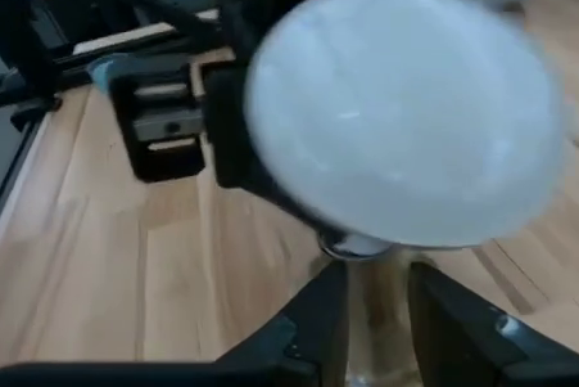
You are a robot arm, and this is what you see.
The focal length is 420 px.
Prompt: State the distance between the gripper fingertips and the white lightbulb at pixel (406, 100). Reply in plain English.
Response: The gap from the gripper tips to the white lightbulb at pixel (406, 100) is around 4.7 cm.

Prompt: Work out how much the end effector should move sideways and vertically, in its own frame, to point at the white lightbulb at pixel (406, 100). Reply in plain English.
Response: The sideways and vertical offset from the gripper's axis to the white lightbulb at pixel (406, 100) is 0.6 cm right and 4.3 cm up.

